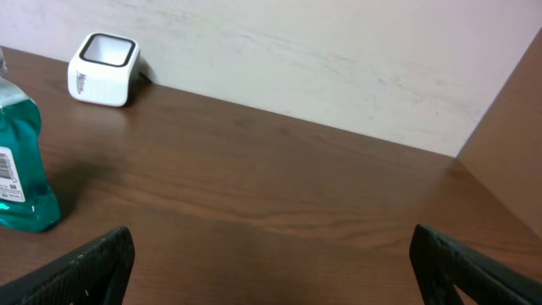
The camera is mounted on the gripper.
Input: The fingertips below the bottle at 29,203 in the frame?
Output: Yes.
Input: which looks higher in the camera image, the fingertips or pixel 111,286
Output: In the camera image, the fingertips appear higher than pixel 111,286.
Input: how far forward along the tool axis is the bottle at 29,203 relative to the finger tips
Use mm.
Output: Looks like 112 mm.
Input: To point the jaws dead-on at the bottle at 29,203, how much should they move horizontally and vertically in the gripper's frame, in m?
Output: It's 0.20 m to the left and 0.06 m down.
